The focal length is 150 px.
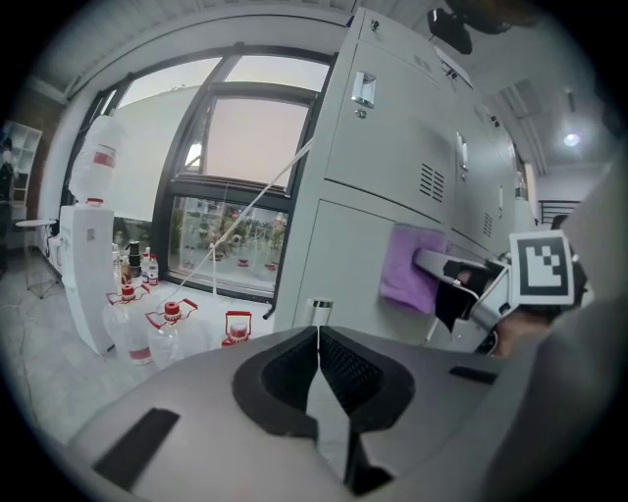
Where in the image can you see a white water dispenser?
[86,266]

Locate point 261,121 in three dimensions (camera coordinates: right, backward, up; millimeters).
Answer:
(-394, -838, 962)

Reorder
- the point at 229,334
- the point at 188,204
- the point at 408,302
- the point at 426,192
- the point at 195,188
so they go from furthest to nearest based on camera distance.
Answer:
the point at 188,204 → the point at 195,188 → the point at 229,334 → the point at 426,192 → the point at 408,302

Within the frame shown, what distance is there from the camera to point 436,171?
0.224 metres

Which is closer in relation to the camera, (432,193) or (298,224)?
(298,224)

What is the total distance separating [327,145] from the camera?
0.620ft

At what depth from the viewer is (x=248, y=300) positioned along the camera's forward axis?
35.58 inches

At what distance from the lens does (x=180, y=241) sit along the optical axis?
91.9cm

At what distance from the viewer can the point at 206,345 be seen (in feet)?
1.508

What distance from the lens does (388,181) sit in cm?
21.1

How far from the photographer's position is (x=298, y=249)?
0.204m

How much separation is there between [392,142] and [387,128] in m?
0.028

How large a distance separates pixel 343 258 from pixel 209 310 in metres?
0.840

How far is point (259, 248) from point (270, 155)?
0.669 m

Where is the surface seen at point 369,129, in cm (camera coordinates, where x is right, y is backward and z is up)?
(8.9, -19.4, 20.1)

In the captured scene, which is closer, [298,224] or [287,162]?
[298,224]

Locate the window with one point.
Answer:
(236,197)

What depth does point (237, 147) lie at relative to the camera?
87.2cm

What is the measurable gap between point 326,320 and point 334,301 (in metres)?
0.035
